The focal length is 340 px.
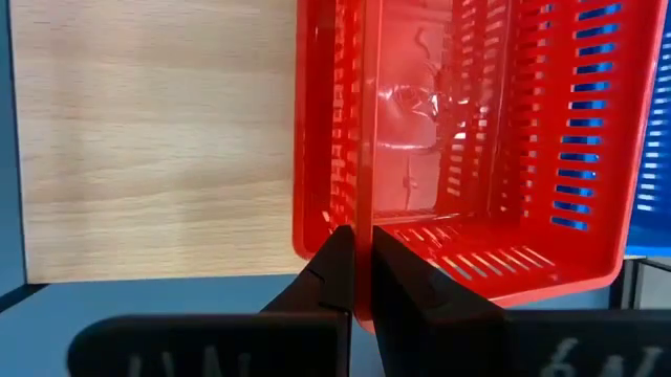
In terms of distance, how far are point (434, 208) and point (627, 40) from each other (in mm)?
119

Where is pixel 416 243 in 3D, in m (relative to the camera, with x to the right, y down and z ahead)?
(0.042, 0.029, 0.175)

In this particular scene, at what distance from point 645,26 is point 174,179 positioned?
238 millimetres

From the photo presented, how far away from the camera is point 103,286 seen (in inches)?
8.11

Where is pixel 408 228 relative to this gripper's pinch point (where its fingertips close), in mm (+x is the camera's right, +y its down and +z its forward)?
(31, 5, 82)

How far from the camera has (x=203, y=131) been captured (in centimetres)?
19.3

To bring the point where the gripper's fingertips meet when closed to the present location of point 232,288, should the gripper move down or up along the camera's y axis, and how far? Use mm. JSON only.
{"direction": "down", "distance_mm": 48}

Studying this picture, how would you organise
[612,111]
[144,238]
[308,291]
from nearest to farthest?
[308,291] < [612,111] < [144,238]

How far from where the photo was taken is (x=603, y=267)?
0.504ft

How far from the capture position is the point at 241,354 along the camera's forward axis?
0.117ft

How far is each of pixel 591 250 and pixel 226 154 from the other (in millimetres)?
193

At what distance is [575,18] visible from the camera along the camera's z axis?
0.562ft

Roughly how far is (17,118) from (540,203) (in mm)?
280

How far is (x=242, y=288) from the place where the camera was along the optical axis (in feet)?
0.740

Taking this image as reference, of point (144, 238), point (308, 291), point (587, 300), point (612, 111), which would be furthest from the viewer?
point (587, 300)

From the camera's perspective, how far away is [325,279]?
7.0 centimetres

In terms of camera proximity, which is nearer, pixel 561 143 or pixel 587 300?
pixel 561 143

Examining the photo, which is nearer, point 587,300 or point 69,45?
point 69,45

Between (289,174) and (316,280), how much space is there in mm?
141

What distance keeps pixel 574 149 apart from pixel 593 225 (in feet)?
0.128

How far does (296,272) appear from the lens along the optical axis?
21.4 cm

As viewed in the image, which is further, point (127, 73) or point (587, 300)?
point (587, 300)

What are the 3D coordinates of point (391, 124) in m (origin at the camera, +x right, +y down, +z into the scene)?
(0.032, -0.037, 0.196)

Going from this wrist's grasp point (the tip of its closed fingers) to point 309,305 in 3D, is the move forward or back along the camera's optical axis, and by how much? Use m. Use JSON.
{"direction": "back", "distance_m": 0.049}

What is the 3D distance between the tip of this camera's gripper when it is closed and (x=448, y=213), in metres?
0.112

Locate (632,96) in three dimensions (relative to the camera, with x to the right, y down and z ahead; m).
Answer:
(0.132, -0.040, 0.149)

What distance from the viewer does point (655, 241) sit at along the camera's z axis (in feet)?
0.621
